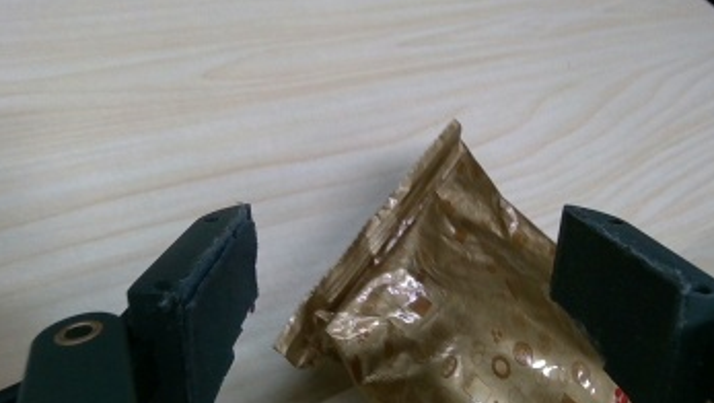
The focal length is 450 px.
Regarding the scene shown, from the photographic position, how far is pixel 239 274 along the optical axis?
0.086 meters

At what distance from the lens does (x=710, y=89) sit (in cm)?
27.8

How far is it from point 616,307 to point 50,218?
0.511ft

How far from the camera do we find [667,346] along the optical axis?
67mm

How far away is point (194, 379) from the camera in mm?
68

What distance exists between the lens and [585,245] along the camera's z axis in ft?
0.279

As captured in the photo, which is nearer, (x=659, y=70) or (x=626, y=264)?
(x=626, y=264)

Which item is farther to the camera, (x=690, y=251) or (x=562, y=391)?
(x=690, y=251)

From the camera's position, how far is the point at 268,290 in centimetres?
14.3

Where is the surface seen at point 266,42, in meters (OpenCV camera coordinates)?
(-0.042, -0.074, 0.207)

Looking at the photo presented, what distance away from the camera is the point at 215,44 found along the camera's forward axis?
7.83 inches

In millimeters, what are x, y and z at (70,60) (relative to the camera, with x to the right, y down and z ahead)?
(-112, -55, 177)

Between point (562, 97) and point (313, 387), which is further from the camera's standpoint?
point (562, 97)

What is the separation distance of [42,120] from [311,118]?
0.097 meters

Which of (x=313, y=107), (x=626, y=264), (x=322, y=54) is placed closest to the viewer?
(x=626, y=264)

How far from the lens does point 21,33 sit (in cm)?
17.9

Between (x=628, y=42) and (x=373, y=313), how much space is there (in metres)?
0.276

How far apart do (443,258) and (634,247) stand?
2.31 inches

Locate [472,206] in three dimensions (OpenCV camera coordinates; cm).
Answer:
(3.4, 0.2, 13.3)

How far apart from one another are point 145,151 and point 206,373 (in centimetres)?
11.3

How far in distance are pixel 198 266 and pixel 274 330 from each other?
0.070m

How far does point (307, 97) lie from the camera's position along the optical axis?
0.194m

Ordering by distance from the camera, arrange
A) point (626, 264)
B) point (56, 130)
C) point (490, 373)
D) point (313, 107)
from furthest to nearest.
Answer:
point (313, 107) > point (56, 130) > point (490, 373) > point (626, 264)
